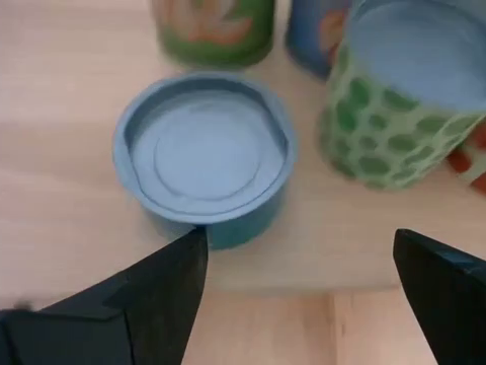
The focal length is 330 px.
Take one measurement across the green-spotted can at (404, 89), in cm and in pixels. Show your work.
True span ≈ 5.6 cm
Endpoints: (333, 67), (483, 115)
Apparent span = √((483 − 333)² + (115 − 67)²) = 157 px
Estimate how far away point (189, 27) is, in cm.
15.5
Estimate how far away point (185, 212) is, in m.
0.103
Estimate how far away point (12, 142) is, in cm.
15.0
